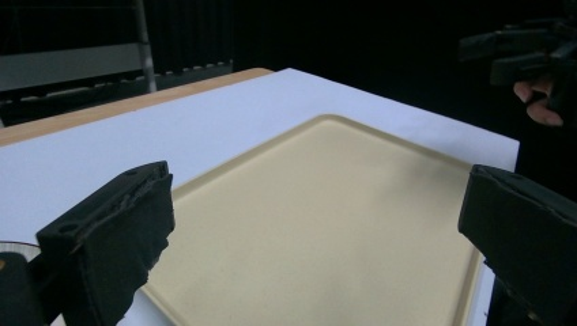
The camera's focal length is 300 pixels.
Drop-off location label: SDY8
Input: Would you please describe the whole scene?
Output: A shallow beige tray lies on a white surface, with a strip of light wood along its far left edge. Two dark gripper fingers reach in from the left and right, and the background is mostly black. At the upper right, part of a hand can be seen beside a dark object.
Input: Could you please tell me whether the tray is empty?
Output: Yes, the tray is empty.
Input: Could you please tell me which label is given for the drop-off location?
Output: The drop-off location label is SDY8.
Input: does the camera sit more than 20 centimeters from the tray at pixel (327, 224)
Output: yes
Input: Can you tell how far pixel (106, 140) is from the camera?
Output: 38.0 centimeters
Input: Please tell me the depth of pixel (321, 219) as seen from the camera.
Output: 29.5 centimeters
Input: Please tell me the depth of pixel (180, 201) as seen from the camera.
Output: 29.5 centimeters
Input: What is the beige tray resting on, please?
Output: On a white tabletop
